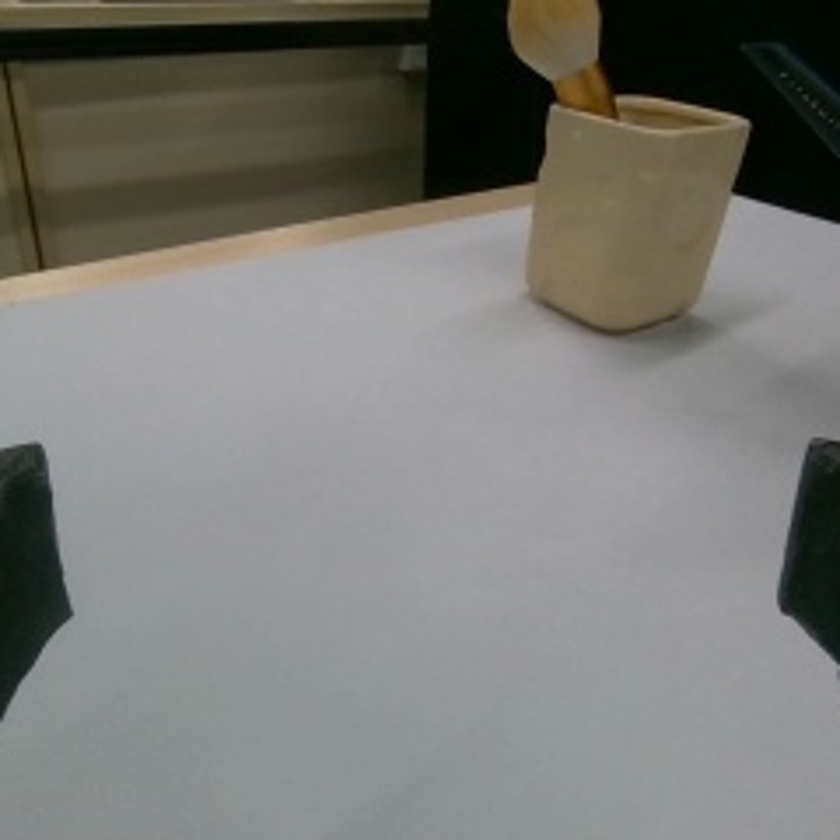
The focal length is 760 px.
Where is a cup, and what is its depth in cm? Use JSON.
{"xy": [638, 169], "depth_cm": 36.7}
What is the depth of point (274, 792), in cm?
18.8
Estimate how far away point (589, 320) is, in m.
0.416
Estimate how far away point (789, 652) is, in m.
0.232
